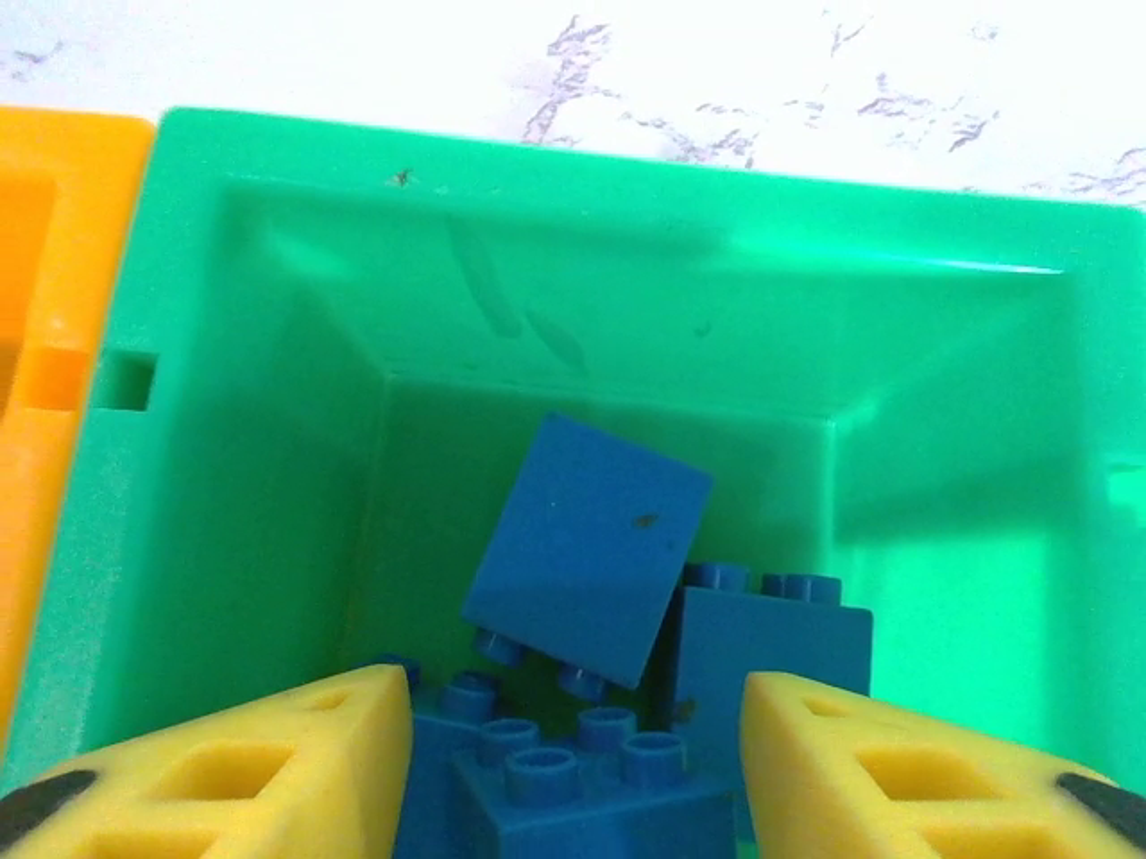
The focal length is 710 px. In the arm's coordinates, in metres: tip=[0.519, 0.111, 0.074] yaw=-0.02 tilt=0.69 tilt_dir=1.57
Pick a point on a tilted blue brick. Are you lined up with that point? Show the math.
Tilted blue brick: at (591, 546)
Going straight down, the gripper lands at: (579, 691)
Gap right in the picture ≈ 0.002 m
Gap up in the picture ≈ 0.024 m
Picture right, in the arm's axes = (cos(yaw), sin(yaw)) = (cos(-0.02), sin(-0.02)) = (1.000, -0.020)
Picture up, in the arm's axes = (-sin(yaw), cos(yaw)) = (0.020, 1.000)
Move = gap right × picture right + gap up × picture up = 0.002 × (1.000, -0.020) + 0.024 × (0.020, 1.000) = (0.002, 0.024) m
New position = tip + move = (0.519, 0.111) + (0.002, 0.024) = (0.521, 0.135) m
Length of the move = √(0.002² + 0.024²) = 0.024 m
Lined up (within 0.02 m)? 0.024 ≥ 0.02, so no
